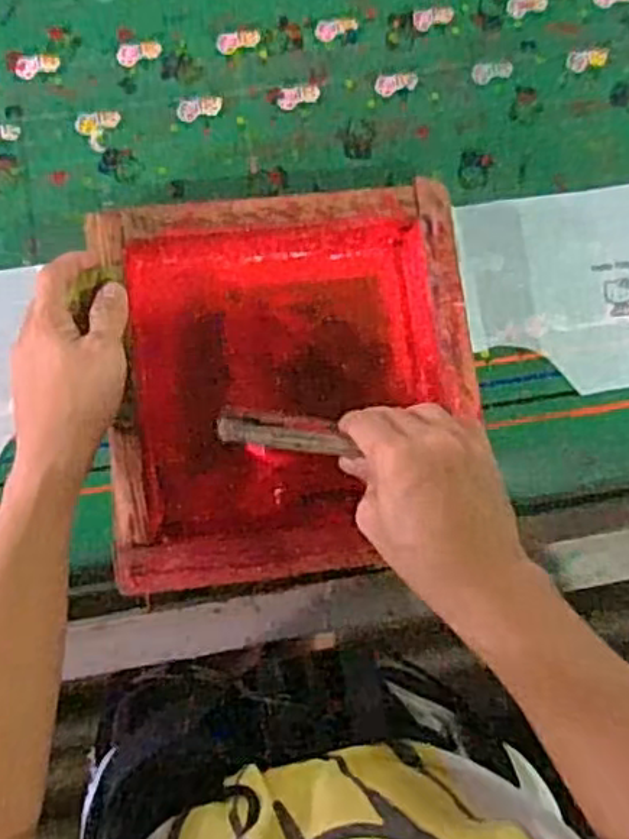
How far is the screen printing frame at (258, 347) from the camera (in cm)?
58.1
